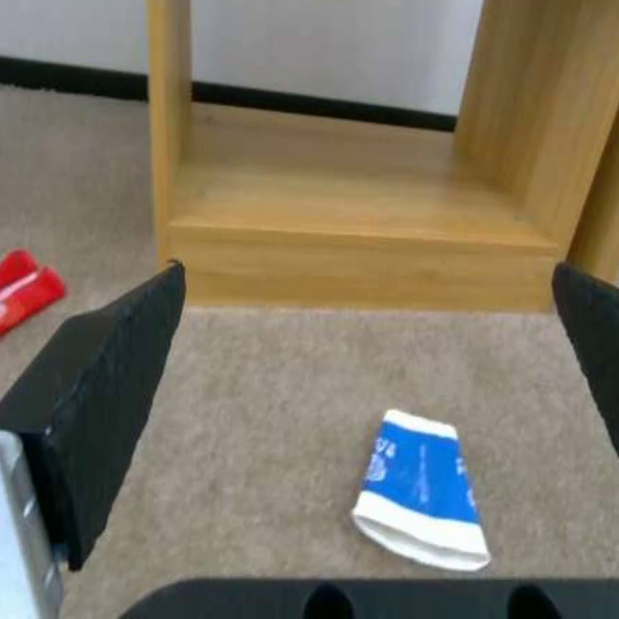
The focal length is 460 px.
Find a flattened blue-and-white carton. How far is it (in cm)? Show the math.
Position in the image: (422, 488)
Opposite edges: (412, 559), (456, 430)
Span in pixels = sqrt((456 - 412)**2 + (559 - 430)**2) = 136 px
True span ~ 13.3 cm
Distance = focal length * true span / span in pixels = 460 * 13.3 / 136 = 45.0 cm
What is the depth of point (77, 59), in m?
1.072
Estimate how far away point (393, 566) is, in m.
0.416
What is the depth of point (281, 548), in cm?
41.6
